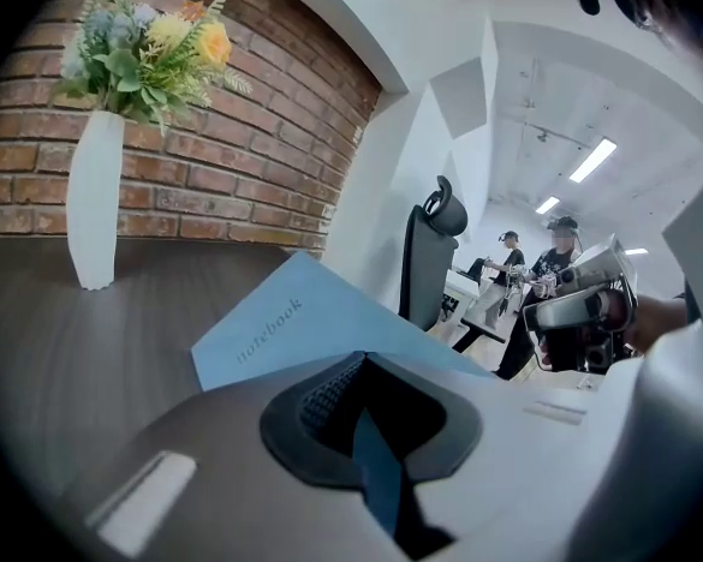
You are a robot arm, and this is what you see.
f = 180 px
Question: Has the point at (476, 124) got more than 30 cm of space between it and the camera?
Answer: yes

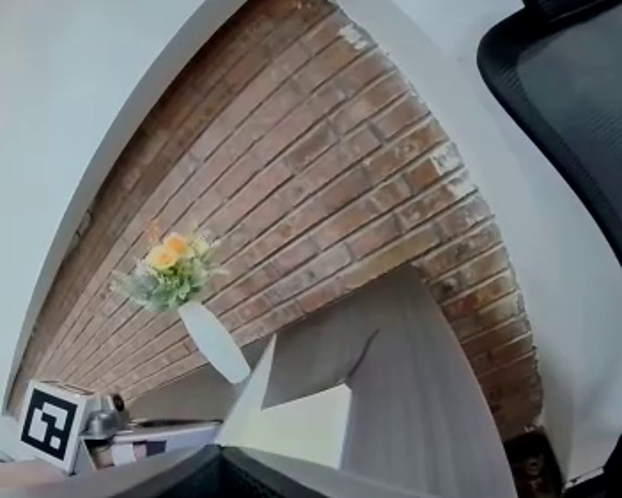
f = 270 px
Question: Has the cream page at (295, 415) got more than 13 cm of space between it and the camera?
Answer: yes

